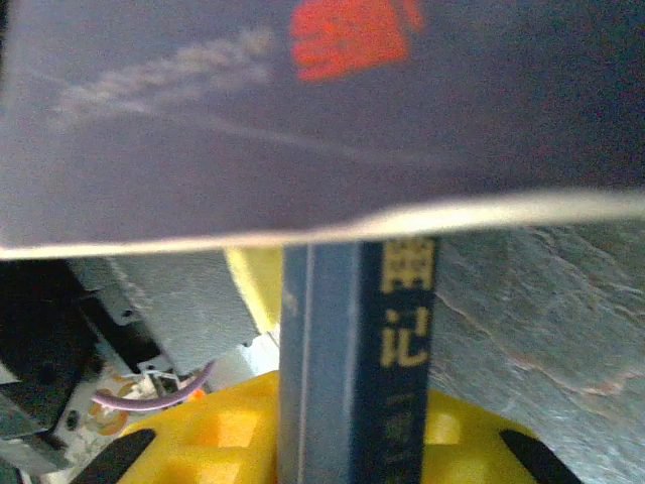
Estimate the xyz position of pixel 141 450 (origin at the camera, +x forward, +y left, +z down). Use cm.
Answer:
(5.8, 2.8, 3.2)

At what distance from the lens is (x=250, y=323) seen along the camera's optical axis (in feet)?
0.397

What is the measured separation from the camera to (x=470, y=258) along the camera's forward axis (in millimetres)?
103

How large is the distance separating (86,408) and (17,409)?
30mm

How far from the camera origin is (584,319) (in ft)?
0.276

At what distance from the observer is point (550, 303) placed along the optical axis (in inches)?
3.51

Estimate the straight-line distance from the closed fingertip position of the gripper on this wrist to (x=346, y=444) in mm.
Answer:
42

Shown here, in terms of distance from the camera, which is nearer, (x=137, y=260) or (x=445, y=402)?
(x=445, y=402)

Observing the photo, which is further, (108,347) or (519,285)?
(108,347)

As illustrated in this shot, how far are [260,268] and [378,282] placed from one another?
68 mm

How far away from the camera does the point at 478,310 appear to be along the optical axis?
0.352 ft

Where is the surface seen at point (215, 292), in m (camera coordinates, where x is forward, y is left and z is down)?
(0.113, 0.032, 0.016)

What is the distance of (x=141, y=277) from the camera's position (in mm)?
107

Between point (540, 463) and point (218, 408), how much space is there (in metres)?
0.052

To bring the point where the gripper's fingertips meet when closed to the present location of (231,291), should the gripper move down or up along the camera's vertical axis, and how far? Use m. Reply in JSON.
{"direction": "up", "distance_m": 0.020}

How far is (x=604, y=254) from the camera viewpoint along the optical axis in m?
0.075

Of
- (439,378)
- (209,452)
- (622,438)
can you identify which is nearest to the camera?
(209,452)

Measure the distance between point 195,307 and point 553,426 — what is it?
0.337ft

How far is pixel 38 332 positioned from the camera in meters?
0.102

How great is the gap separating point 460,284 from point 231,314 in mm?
67

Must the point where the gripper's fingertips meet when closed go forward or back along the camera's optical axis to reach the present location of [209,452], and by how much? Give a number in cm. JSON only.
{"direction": "back", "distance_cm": 3.5}

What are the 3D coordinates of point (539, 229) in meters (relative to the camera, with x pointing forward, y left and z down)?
(0.084, -0.046, -0.002)

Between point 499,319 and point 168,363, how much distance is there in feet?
0.332

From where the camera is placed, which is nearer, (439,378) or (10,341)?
(10,341)

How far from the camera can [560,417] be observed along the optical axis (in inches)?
3.90

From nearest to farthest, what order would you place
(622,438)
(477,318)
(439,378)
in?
1. (622,438)
2. (477,318)
3. (439,378)

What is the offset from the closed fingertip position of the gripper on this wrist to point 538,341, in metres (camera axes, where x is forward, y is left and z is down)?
(0.002, -0.051, -0.010)
